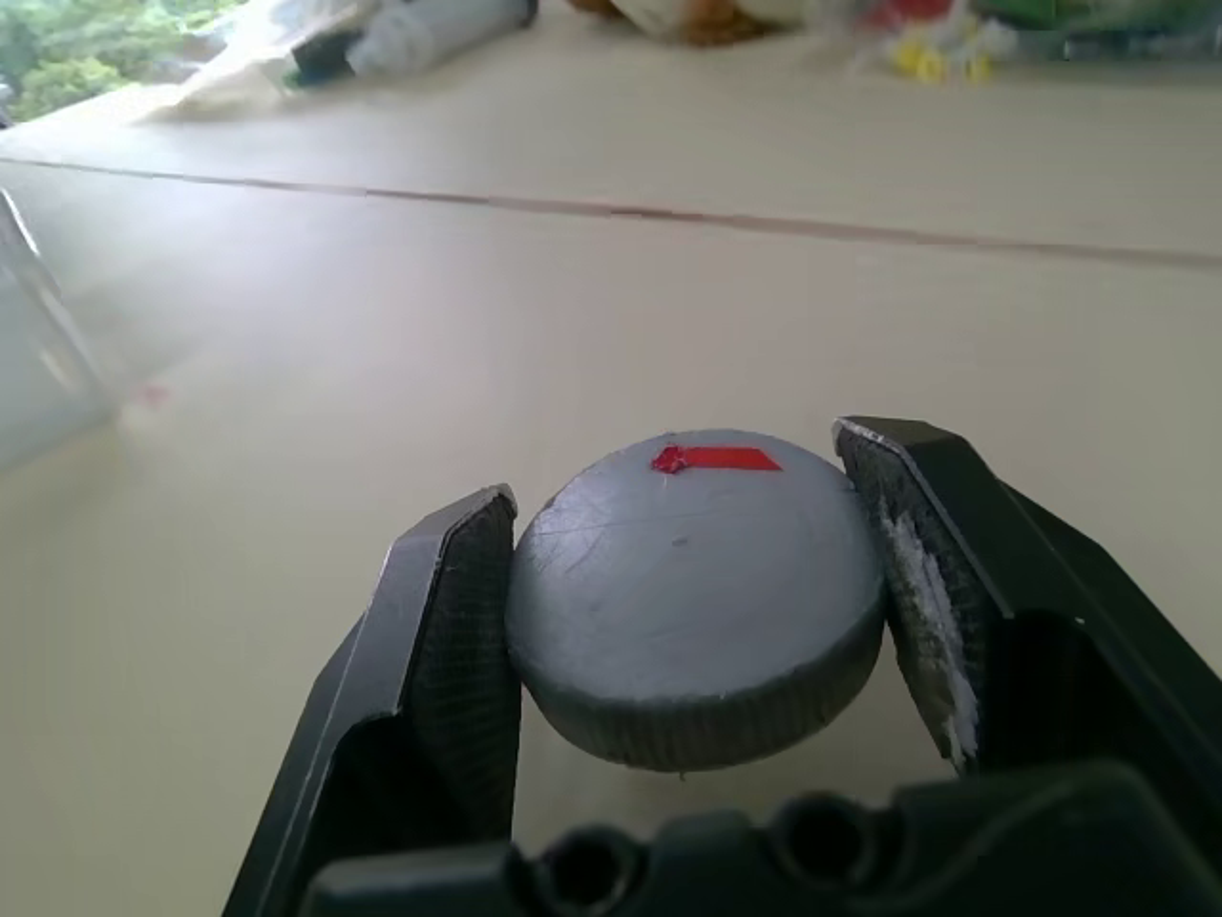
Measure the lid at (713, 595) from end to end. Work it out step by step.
Real span ≈ 4.2 cm
Edge pixels: (514, 662), (873, 542)
Span in pixels = √((873 − 514)² + (662 − 542)²) = 379 px
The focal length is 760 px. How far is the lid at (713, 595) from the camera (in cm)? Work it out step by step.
Depth = focal length × real span / span in pixels = 760 × 4.2 / 379 = 8.4 cm
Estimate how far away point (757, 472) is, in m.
0.10
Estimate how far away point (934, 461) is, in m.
0.07
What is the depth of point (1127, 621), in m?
0.06
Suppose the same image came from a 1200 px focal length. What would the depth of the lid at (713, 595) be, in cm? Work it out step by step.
Depth = focal length × real span / span in pixels = 1200 × 4.2 / 379 = 13.3 cm
